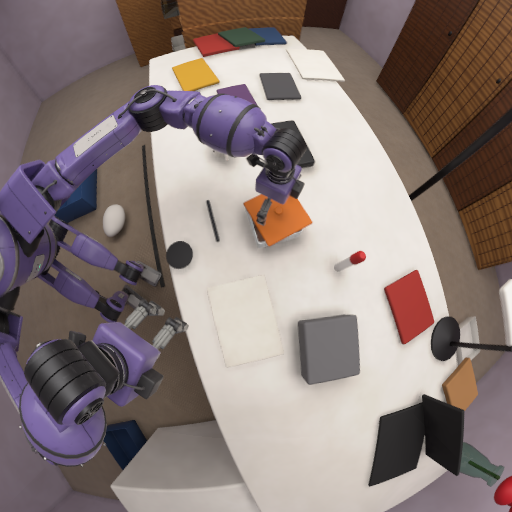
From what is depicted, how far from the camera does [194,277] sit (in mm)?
698

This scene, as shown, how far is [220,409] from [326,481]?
51.5cm

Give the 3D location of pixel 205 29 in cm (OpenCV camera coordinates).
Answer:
(-32.5, -145.8, 97.2)

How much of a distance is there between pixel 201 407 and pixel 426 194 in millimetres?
2430

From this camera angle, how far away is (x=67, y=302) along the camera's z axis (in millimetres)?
1359

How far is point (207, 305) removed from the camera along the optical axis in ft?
2.23

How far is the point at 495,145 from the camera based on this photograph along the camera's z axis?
0.96 m

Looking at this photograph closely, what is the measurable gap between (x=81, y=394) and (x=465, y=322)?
230.1 centimetres

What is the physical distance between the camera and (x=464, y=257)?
1523 millimetres

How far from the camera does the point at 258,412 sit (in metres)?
0.61

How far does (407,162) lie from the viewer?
1.70m

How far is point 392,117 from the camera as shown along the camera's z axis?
182.7cm

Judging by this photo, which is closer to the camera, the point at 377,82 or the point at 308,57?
the point at 308,57

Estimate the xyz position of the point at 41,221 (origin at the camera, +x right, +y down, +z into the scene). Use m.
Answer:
(-0.474, -0.076, 0.358)

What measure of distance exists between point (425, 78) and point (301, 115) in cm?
179.6

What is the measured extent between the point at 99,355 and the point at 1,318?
52.9 cm

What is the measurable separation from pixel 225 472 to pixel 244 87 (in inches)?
65.55

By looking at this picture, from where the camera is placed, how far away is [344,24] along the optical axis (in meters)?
2.14

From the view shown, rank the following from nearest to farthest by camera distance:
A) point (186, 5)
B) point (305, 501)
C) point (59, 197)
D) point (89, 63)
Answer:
point (59, 197) < point (305, 501) < point (186, 5) < point (89, 63)

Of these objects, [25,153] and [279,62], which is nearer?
[279,62]

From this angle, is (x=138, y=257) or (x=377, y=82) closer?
(x=138, y=257)

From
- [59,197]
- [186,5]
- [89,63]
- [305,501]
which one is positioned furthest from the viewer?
[89,63]

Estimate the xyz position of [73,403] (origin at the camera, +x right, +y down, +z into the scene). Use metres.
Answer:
(-0.152, 0.123, 0.124)
